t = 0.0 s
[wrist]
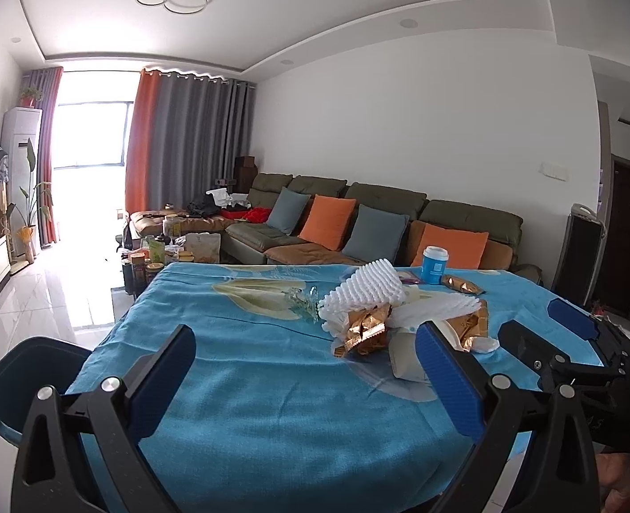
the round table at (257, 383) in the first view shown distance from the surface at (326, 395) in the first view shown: 2.5 inches
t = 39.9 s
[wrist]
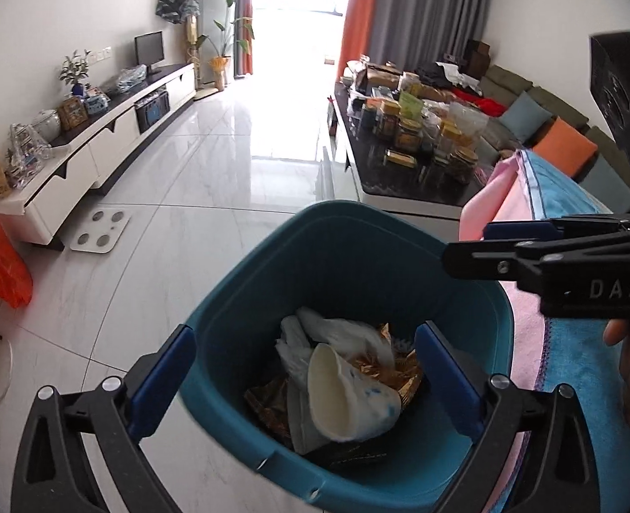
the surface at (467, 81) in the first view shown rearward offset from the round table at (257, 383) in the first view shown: 49.3 inches
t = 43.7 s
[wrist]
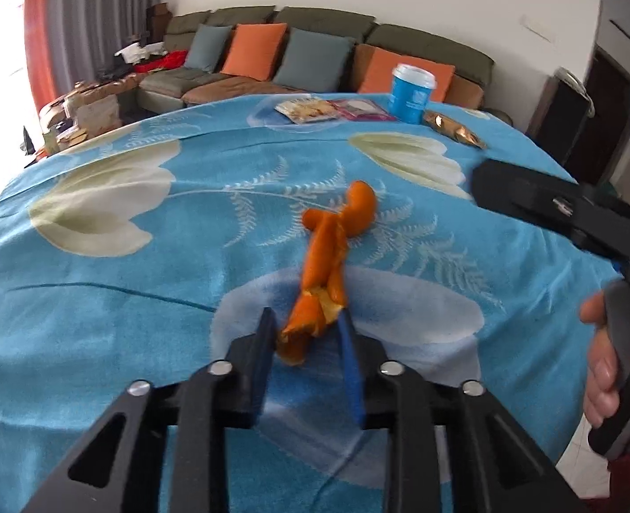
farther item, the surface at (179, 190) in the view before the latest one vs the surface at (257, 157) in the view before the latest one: the surface at (257, 157) in the view before the latest one
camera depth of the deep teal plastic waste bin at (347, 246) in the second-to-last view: 8.1 inches
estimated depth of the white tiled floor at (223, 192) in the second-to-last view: 49.3 inches
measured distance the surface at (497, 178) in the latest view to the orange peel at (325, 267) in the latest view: 3.7 inches
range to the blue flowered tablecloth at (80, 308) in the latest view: 4.2 inches
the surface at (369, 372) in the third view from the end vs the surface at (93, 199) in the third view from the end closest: the surface at (369, 372) in the third view from the end
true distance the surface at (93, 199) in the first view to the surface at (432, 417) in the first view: 157.6 inches
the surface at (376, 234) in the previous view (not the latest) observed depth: 7.8 inches
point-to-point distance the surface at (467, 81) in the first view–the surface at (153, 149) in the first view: 139.8 inches
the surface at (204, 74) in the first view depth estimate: 116.2 inches
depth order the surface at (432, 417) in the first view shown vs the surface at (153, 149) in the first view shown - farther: the surface at (153, 149) in the first view shown
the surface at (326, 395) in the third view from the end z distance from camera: 8.9 inches
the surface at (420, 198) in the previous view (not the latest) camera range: 26.7 inches
